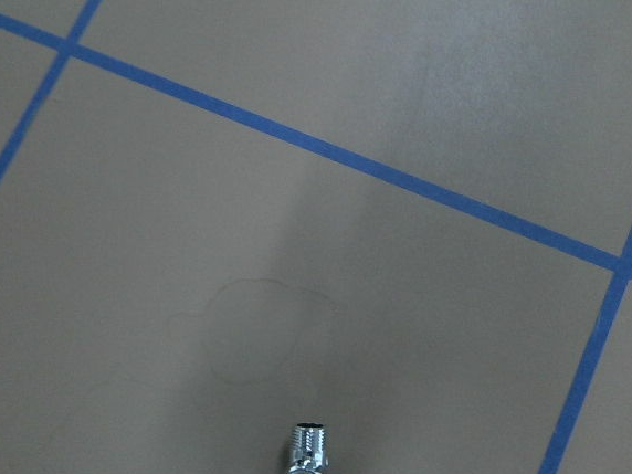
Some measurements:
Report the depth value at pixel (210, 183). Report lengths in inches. I'd estimate 13.4 in.
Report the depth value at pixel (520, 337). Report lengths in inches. I'd estimate 12.3 in.
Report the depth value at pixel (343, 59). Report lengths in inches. I'd estimate 13.7 in.
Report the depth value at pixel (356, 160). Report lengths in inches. I'd estimate 13.2 in.
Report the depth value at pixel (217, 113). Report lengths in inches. I'd estimate 13.7 in.
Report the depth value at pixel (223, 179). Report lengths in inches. I'd estimate 13.4 in.
